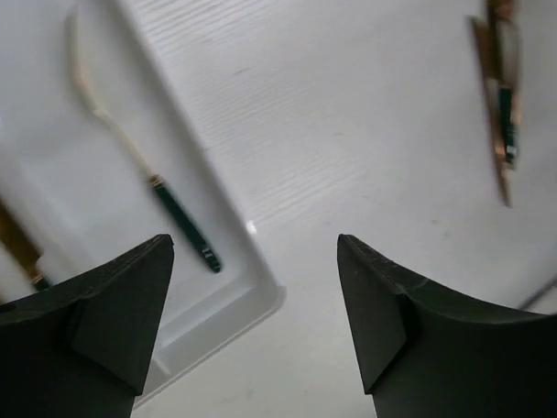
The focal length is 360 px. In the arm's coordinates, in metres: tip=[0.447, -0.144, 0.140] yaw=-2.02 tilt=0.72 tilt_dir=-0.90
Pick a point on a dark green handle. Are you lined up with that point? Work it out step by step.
Dark green handle: pixel (167, 198)
Going straight down, the gripper lands at: (197, 186)
Offset right in the picture ≈ -0.022 m
Offset up in the picture ≈ -0.004 m
Picture right, in the arm's axes = (cos(yaw), sin(yaw)) = (cos(-2.02), sin(-2.02)) = (-0.434, -0.901)
Picture up, in the arm's axes = (-sin(yaw), cos(yaw)) = (0.901, -0.434)
Move = offset right × picture right + offset up × picture up = -0.022 × (-0.434, -0.901) + (-0.004) × (0.901, -0.434) = (0.006, 0.022) m
New position = tip + move = (0.447, -0.144) + (0.006, 0.022) = (0.453, -0.122) m
Length of the move = √(0.006² + 0.022²) = 0.023 m
Lined up (within 0.02 m)? 0.023 ≥ 0.02, so no
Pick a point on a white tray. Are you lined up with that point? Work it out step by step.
White tray: pixel (49, 154)
Going straight down, the gripper lands at: (197, 186)
Offset right in the picture ≈ -0.091 m
Offset up in the picture ≈ 0.029 m
Picture right, in the arm's axes = (cos(yaw), sin(yaw)) = (cos(-2.02), sin(-2.02)) = (-0.434, -0.901)
Picture up, in the arm's axes = (-sin(yaw), cos(yaw)) = (0.901, -0.434)
Move = offset right × picture right + offset up × picture up = -0.091 × (-0.434, -0.901) + 0.029 × (0.901, -0.434) = (0.066, 0.069) m
New position = tip + move = (0.447, -0.144) + (0.066, 0.069) = (0.513, -0.075) m
Length of the move = √(0.066² + 0.069²) = 0.095 m
Lined up (within 0.02 m)? 0.095 ≥ 0.02, so no
